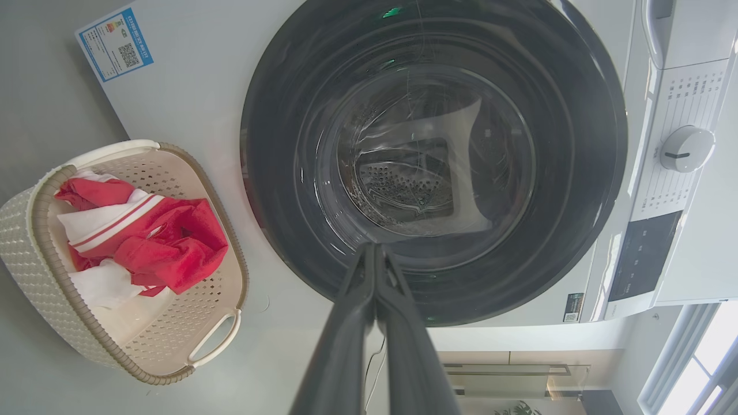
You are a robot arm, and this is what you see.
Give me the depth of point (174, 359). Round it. About 33 cm
